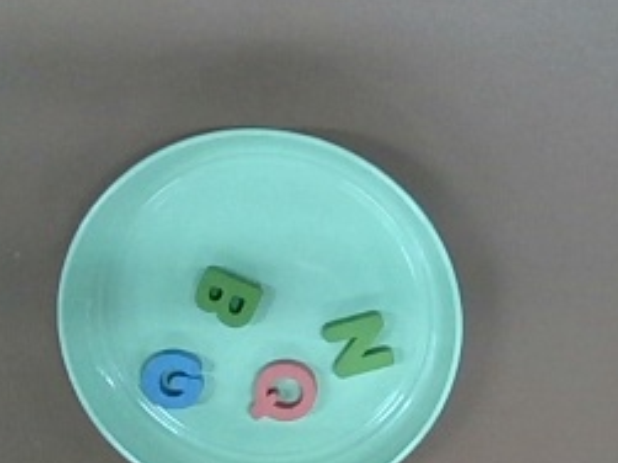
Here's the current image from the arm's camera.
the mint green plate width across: 196 millimeters
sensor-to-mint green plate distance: 473 millimeters
